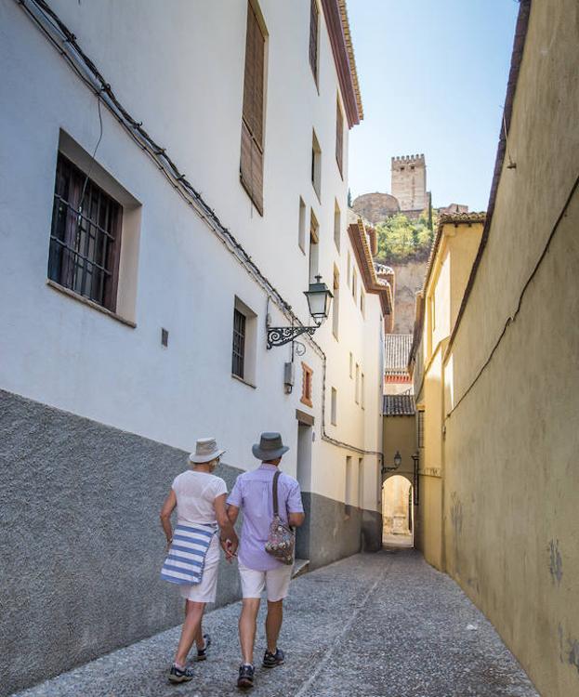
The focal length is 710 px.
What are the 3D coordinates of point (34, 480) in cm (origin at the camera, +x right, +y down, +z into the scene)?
(-153, 80, 428)

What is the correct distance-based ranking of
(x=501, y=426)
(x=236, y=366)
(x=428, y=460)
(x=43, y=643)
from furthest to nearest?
1. (x=428, y=460)
2. (x=236, y=366)
3. (x=501, y=426)
4. (x=43, y=643)

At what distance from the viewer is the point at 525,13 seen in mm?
5398

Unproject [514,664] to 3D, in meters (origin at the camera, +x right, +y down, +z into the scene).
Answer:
(1.76, 2.47, 5.55)

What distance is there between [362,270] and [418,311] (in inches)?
87.6

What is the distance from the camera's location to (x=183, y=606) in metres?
6.64

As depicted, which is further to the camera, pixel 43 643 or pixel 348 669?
pixel 348 669

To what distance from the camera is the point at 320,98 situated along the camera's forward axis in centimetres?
1470

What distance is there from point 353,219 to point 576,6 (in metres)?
16.4

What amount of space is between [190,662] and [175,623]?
1.30 metres

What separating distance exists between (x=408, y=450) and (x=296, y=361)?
15.4 meters

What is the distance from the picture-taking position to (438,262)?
16.9 m

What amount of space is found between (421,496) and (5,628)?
18.3 metres

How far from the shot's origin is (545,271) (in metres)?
4.77

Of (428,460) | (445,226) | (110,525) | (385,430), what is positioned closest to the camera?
(110,525)

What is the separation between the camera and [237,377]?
29.0 feet

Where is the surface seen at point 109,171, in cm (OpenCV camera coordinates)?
(-138, -136, 544)

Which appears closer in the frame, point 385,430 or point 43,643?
point 43,643

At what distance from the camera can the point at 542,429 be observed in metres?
4.85

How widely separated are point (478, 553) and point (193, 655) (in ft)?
14.4

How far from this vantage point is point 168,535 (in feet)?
16.0

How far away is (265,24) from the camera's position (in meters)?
10.1

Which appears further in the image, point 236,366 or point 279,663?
point 236,366
